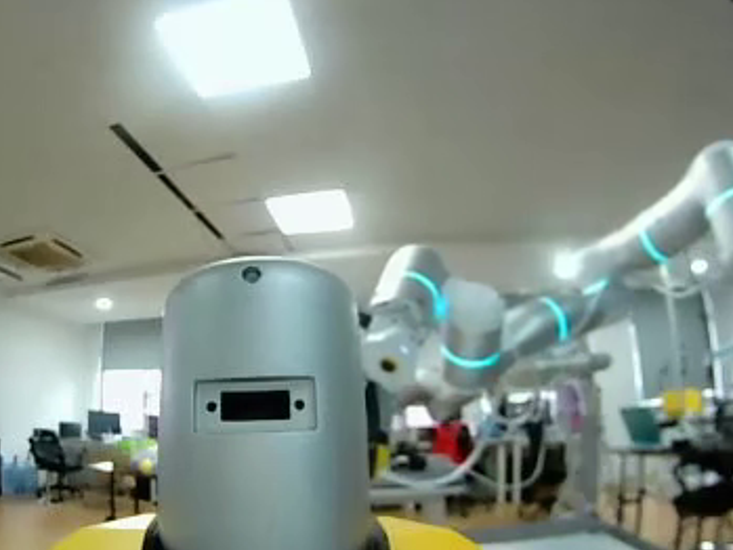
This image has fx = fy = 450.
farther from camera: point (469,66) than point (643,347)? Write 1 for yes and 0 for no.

0

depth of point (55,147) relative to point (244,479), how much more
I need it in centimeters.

216 centimeters

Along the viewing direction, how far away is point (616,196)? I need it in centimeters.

345 centimeters

